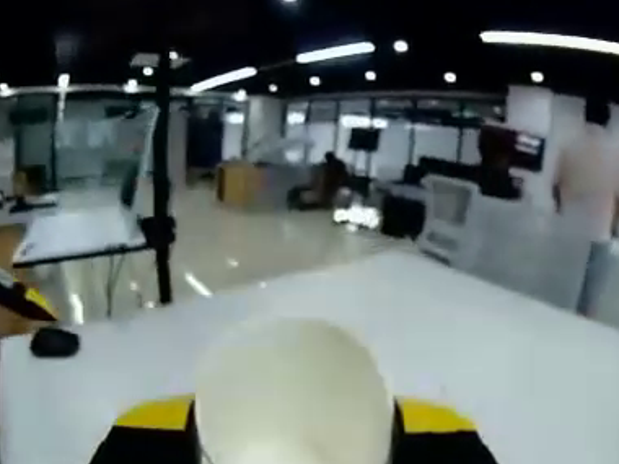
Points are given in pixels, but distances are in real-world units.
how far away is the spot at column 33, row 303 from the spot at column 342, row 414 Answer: approx. 0.38 metres
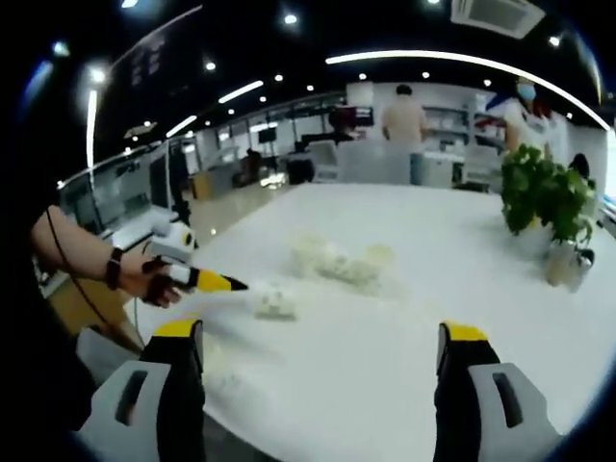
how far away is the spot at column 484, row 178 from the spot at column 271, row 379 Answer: approx. 2.97 metres
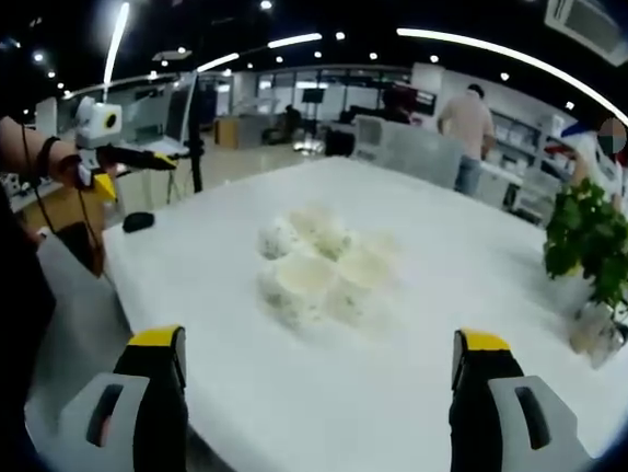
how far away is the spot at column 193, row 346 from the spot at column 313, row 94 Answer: approx. 4.93 metres
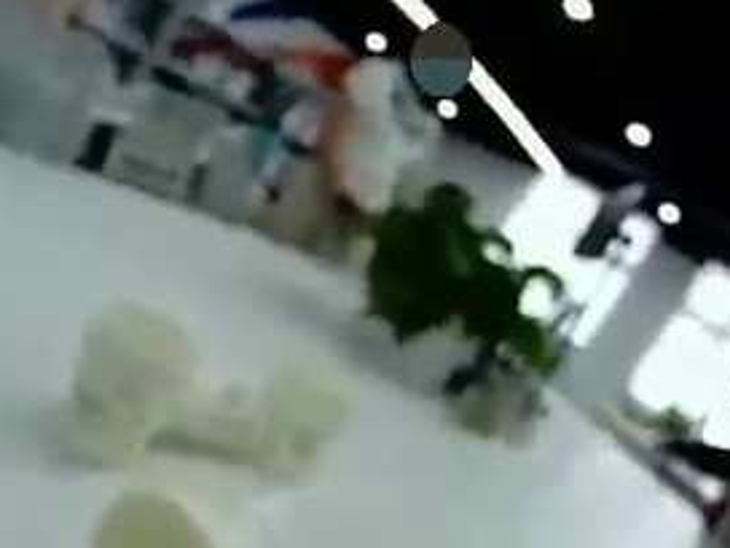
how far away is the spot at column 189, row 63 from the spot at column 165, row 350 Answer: approx. 5.25 metres
